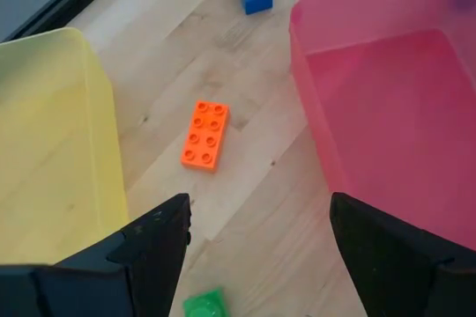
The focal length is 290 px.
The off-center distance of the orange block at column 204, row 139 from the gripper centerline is 36 millimeters left.
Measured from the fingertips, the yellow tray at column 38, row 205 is 259 millimeters away.
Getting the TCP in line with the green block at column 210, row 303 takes 28 millimeters left and 122 millimeters down.
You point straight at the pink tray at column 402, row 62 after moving 163 millimeters right and 51 millimeters up.
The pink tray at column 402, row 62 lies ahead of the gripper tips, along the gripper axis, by 212 millimeters.
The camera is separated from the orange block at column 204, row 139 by 261 millimeters.
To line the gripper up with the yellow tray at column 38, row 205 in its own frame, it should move 199 millimeters left and 79 millimeters down.
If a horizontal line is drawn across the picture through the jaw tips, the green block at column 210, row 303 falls below it.
